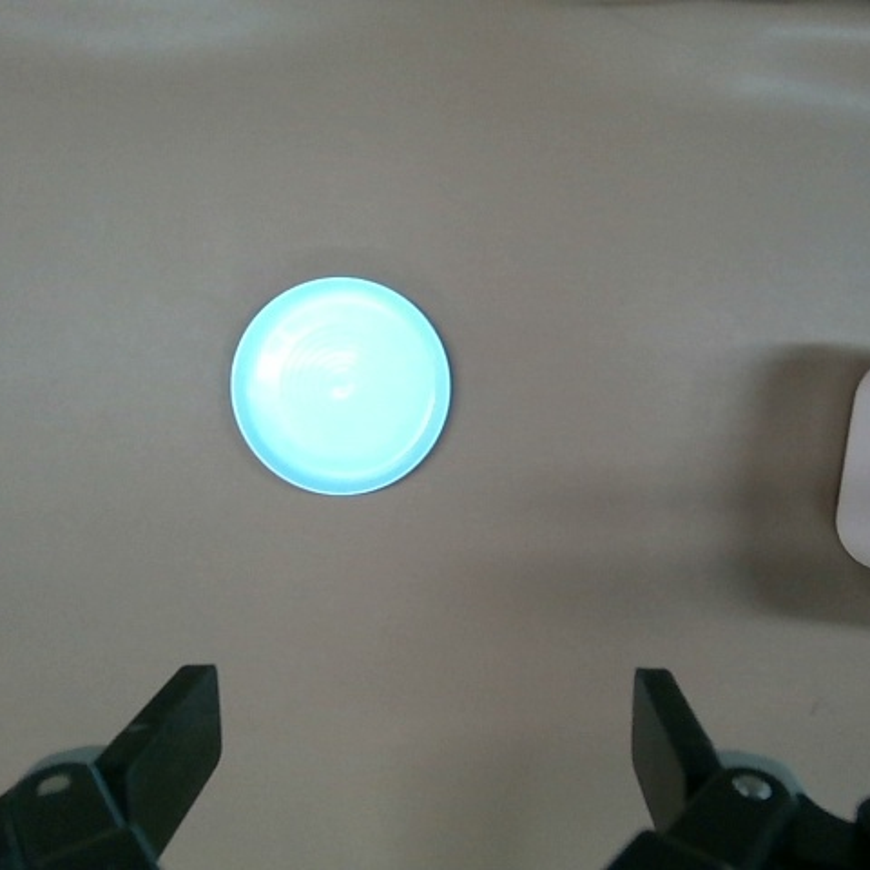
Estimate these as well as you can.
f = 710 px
Q: how wide is the light blue plate located at (341, 381), more than 40 cm? True or false?
A: False.
